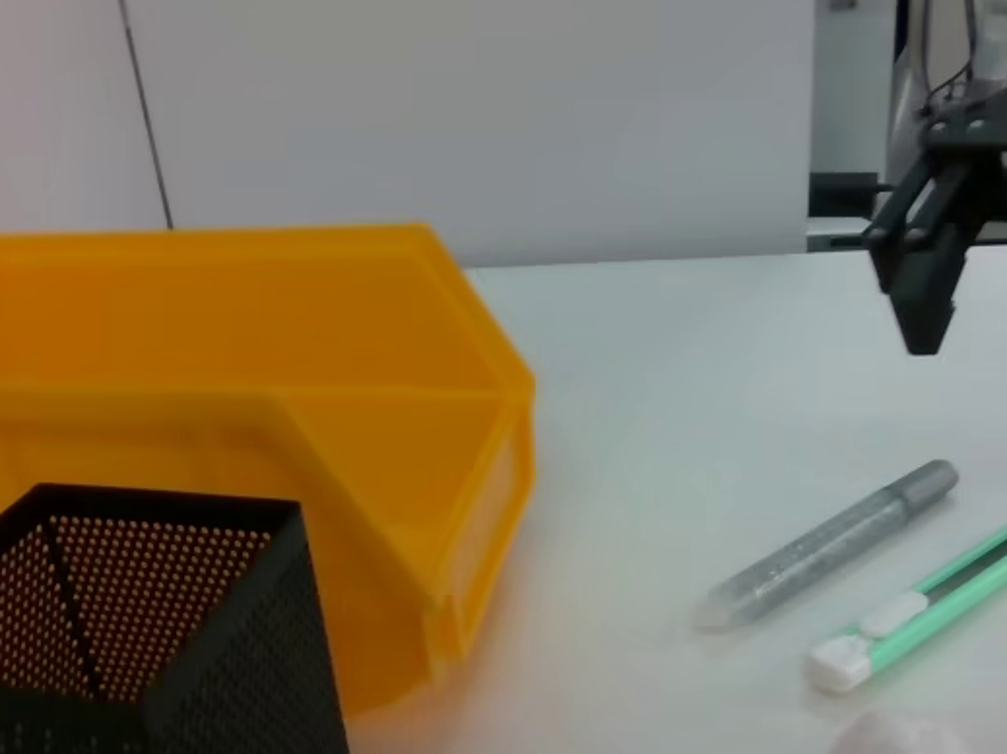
[request] What distance separates the pen holder from the camera?
[reply] Around 20.7 cm.
[request] Judging by the image, how wide do you think the glue stick is?
[reply] I'd say 1.6 cm.
[request] Along the viewing direction, how far away is the knife?
[reply] The depth is 36.7 cm.
